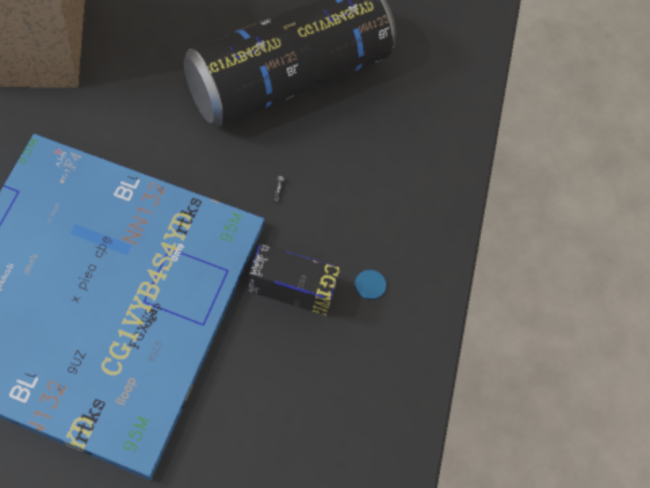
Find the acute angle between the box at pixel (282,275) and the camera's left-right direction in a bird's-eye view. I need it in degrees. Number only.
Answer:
16
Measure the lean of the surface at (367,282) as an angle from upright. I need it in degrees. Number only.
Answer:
90
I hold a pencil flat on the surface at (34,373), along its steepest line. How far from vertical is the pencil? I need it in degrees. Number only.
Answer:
90
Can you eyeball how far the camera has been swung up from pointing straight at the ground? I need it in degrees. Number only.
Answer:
27
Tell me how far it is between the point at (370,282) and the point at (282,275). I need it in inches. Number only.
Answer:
2.4
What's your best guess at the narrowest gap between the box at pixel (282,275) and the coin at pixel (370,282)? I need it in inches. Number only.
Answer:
0.5
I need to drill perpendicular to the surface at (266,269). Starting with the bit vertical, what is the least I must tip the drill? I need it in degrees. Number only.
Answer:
0
